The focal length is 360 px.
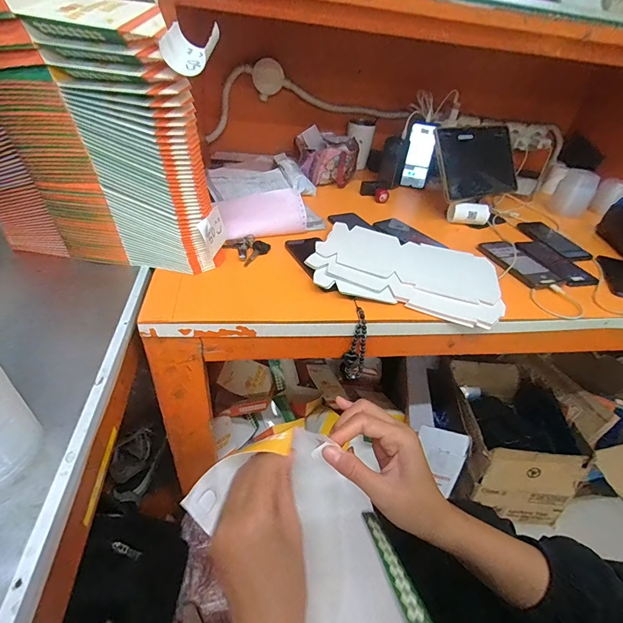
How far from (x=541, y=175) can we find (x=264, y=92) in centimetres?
93.8

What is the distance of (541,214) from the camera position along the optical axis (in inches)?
38.70

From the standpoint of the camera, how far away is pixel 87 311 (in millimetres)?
520

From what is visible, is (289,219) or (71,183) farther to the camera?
(289,219)

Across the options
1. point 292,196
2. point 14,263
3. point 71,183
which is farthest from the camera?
point 292,196

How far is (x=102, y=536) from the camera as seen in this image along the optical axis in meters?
0.598

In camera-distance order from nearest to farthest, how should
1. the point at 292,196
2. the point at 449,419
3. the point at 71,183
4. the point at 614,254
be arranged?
the point at 71,183, the point at 292,196, the point at 614,254, the point at 449,419

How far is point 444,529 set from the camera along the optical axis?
0.288m

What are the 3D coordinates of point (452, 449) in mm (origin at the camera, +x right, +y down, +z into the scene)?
(350, 342, 893)

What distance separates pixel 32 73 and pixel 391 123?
930 mm

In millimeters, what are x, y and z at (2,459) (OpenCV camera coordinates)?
(-279, 134, 326)

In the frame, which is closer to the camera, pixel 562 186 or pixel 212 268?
pixel 212 268

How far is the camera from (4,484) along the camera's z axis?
31.7cm

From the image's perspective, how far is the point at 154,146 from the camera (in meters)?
0.456

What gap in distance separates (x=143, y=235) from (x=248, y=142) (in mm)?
679

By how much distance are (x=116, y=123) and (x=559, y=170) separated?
121.1 centimetres

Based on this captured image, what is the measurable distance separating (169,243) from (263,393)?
621 mm

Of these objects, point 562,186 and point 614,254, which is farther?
point 562,186

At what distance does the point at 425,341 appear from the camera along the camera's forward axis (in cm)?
59.1

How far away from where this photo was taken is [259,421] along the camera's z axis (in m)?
1.031

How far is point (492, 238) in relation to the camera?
858mm

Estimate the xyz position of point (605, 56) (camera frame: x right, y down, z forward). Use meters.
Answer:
(0.596, -0.515, 0.730)

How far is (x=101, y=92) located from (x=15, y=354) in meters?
0.328
